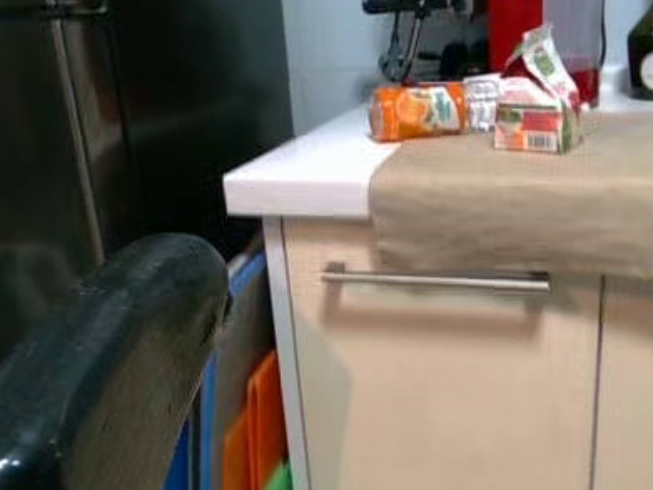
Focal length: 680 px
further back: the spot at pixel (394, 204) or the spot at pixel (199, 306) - The spot at pixel (394, 204).
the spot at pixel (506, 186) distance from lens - 54cm.
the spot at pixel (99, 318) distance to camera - 7cm.
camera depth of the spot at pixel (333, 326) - 66cm.
